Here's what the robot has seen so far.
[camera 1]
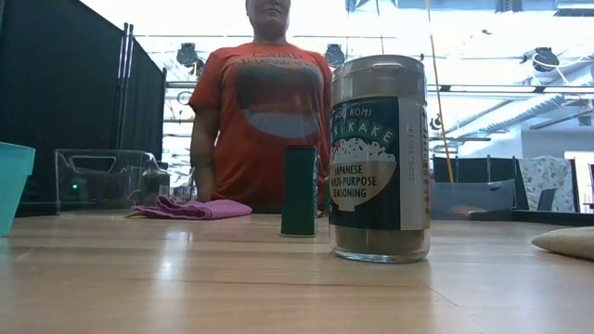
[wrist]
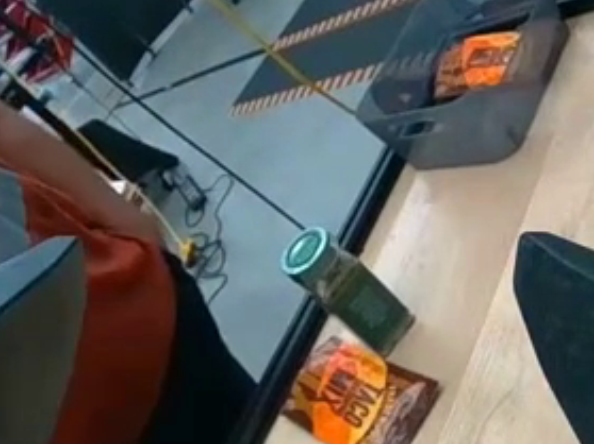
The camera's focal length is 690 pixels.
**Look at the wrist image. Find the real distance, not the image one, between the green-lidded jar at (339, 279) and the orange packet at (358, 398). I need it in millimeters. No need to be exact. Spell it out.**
ninety millimetres

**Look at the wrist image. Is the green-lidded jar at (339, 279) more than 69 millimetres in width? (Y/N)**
N

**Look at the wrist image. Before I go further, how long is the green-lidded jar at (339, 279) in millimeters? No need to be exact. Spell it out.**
one hundred thirteen millimetres

